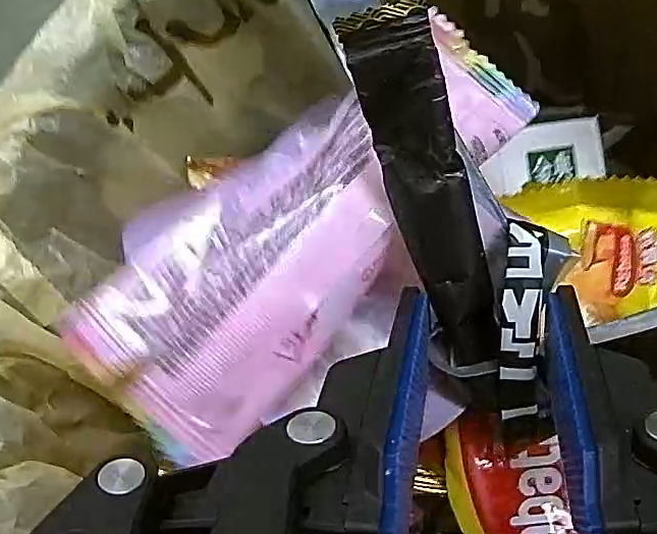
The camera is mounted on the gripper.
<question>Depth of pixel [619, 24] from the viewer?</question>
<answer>approximately 5.6 in</answer>
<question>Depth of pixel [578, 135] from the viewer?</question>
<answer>approximately 5.9 in</answer>
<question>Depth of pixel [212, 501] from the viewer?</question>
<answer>approximately 3.2 in</answer>
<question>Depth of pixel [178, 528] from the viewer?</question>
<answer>approximately 3.0 in</answer>
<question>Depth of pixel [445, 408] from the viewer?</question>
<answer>approximately 4.5 in</answer>
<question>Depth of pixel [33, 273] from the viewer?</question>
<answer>approximately 5.0 in</answer>
